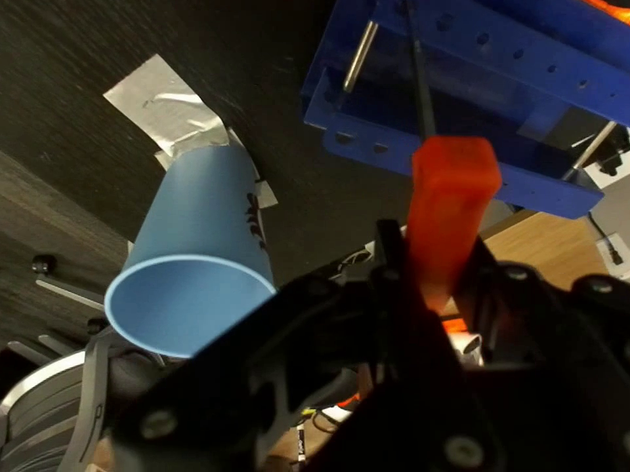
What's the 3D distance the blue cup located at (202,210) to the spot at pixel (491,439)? I'd say 9 inches.
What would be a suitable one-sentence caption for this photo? A gripper holds an orange-handled object near a blue rack and a light blue cup taped to a dark surface.
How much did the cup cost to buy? Can't tell from the photo.
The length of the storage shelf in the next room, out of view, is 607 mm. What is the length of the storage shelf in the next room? 607 mm.
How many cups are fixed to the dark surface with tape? One.
